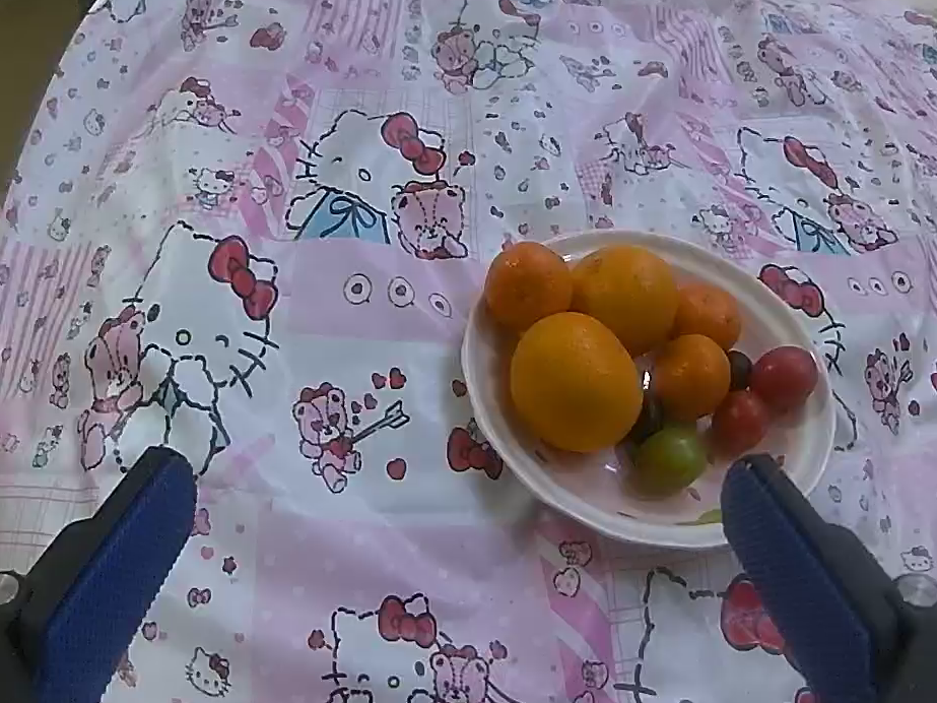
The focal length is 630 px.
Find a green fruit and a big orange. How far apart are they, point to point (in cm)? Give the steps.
Green fruit: at (668, 459), depth ≈ 26.4 cm
Big orange: at (575, 383), depth ≈ 25.5 cm
Offset across the image ≈ 6.0 cm
Depth offset = 26.4 - 25.5 = 0.9 cm
Total distance = sqrt(offset across the image^2 + depth offset^2) = sqrt(6.0^2 + 0.9^2) = 6.1 cm
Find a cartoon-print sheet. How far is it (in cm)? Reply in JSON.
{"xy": [350, 195], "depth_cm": 36.0}
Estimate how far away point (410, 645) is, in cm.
21.0
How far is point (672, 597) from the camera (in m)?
0.239
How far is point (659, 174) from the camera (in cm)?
41.9
